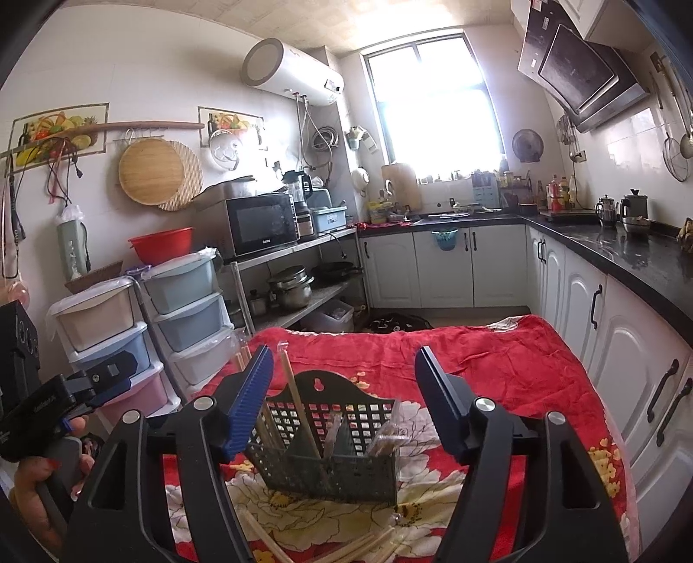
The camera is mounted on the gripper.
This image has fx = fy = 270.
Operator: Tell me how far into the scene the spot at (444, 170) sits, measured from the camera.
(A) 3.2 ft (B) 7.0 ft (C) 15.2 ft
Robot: B
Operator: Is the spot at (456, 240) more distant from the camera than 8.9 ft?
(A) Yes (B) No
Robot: B
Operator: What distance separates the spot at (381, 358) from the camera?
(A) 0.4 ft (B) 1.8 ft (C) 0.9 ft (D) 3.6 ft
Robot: B
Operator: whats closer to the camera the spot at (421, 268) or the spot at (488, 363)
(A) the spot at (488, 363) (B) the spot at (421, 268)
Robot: A
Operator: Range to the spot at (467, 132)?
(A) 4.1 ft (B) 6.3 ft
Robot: B
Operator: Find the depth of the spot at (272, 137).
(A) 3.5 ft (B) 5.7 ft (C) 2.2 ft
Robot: B
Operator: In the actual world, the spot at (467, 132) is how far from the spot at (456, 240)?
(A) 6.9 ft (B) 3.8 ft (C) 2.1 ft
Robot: B
